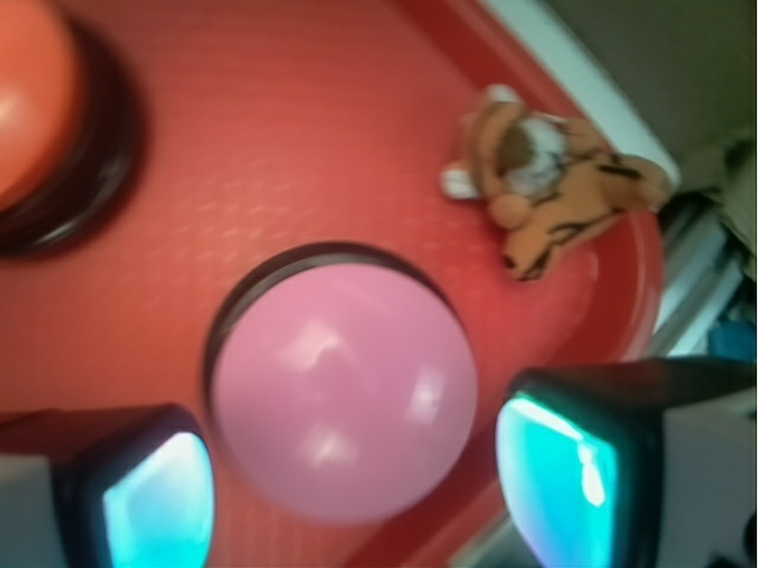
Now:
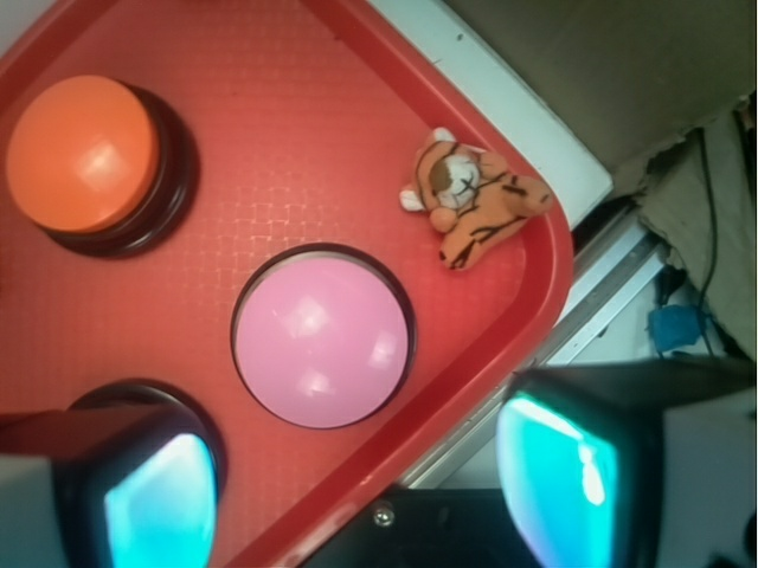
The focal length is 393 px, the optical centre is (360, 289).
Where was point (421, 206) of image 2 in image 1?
[474, 192]
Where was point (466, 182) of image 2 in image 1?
[555, 157]
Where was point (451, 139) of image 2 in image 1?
[518, 100]
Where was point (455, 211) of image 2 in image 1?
[529, 199]
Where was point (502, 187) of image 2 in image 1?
[598, 167]
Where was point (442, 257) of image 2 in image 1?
[508, 263]
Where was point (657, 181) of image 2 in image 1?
[729, 176]
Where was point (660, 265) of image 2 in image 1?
[738, 277]
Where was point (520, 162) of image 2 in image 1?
[601, 139]
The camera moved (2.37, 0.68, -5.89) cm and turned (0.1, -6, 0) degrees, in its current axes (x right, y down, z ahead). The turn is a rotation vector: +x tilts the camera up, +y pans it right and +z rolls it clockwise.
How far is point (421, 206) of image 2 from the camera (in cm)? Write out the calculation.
Same point in image 1: (474, 192)
Lens distortion: small
With the camera's turn undone = (474, 192) rotated by (-0.1, 6, 0) degrees = (520, 189)
Disparity in x = 520 - 421 = 99 px
Pixels from centre = 520 - 360 = 160 px
Depth = (focal length · move right - pixels from centre · move ahead) / disparity = (393 · 2.37 - 160 · (-5.89)) / 99 = (931.41 - (-942.4)) / 99 = 1873.81 / 99 = 18.9 cm
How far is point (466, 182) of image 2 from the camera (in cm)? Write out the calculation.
Same point in image 1: (555, 157)
Lens distortion: small
With the camera's turn undone = (555, 157) rotated by (-0.1, 6, 0) degrees = (609, 150)
Disparity in x = 609 - 466 = 143 px
Pixels from centre = 609 - 360 = 249 px
Depth = (focal length · move right - pixels from centre · move ahead) / disparity = (393 · 2.37 - 249 · (-5.89)) / 143 = (931.41 - (-1466.61)) / 143 = 2398.02 / 143 = 16.8 cm
